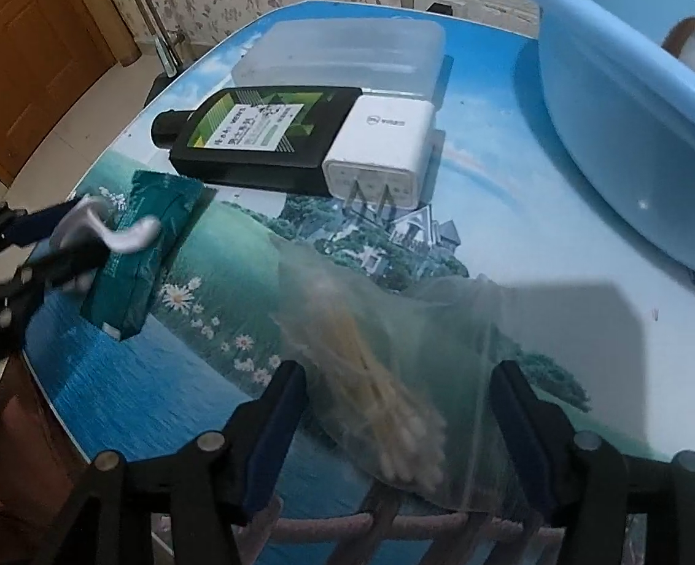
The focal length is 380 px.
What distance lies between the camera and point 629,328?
0.383ft

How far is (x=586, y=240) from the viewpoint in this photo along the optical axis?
5.32 inches

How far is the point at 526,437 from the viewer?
0.252 ft

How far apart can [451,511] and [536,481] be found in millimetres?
50

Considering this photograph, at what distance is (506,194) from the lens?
15.1 cm

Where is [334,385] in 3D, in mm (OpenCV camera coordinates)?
(-5, 35, 125)

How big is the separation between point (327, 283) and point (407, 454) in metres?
0.067

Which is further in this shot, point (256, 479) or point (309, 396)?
point (309, 396)

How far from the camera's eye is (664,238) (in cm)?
10.8

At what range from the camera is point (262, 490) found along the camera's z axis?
0.074m

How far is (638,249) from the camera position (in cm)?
12.8

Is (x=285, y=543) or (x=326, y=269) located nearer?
(x=285, y=543)

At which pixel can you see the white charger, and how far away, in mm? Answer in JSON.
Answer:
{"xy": [380, 148], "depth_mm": 140}

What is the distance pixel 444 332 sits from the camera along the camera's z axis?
0.423 feet

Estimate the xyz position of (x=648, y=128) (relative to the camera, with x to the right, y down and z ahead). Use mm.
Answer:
(88, -46, 79)

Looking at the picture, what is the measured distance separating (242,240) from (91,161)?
1458mm

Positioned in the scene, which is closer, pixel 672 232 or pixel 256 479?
pixel 256 479

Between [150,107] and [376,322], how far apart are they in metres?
0.246
